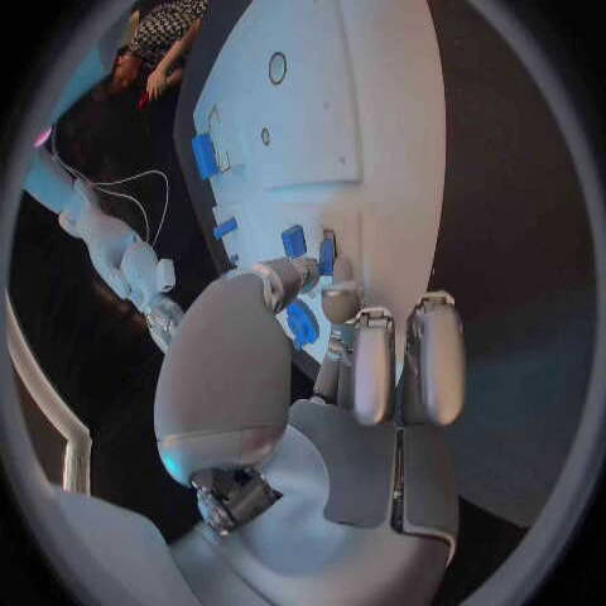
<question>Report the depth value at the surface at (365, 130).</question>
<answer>Looking through the camera, the surface at (365, 130) is about 7.8 cm away.</answer>
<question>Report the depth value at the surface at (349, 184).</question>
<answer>Looking through the camera, the surface at (349, 184) is about 10.4 cm away.</answer>
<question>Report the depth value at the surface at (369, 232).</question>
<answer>Looking through the camera, the surface at (369, 232) is about 11.1 cm away.</answer>
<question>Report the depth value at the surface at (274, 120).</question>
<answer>Looking through the camera, the surface at (274, 120) is about 10.9 cm away.</answer>
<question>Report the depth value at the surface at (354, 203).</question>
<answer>Looking through the camera, the surface at (354, 203) is about 10.8 cm away.</answer>
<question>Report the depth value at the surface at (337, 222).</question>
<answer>Looking through the camera, the surface at (337, 222) is about 12.3 cm away.</answer>
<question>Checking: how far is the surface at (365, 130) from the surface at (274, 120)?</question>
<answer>From the surface at (365, 130) to the surface at (274, 120) it is 7.8 cm.</answer>
